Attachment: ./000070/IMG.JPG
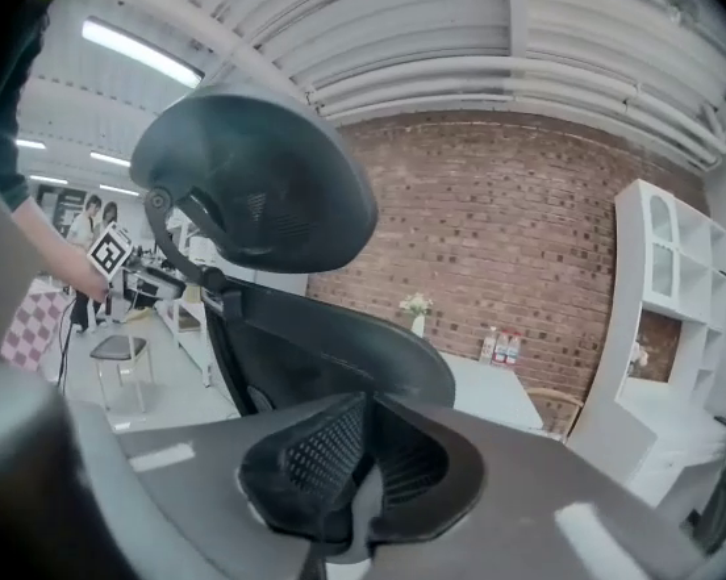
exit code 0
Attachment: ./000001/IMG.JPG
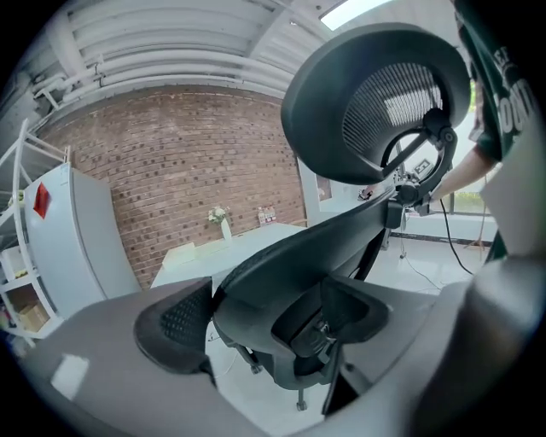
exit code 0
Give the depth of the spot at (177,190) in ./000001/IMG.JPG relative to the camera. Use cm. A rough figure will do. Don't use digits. One hundred three centimetres
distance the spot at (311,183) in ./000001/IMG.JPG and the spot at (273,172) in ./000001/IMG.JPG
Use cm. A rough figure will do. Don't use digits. Fifty-three centimetres
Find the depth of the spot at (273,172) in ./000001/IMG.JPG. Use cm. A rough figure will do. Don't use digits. One hundred fifty-eight centimetres
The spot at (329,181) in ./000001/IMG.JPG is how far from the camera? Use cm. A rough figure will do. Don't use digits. Two hundred seventeen centimetres
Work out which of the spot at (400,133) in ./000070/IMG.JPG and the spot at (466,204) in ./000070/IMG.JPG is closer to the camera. The spot at (466,204) in ./000070/IMG.JPG
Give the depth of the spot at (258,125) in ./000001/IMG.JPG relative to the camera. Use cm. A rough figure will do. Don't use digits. One hundred forty-four centimetres
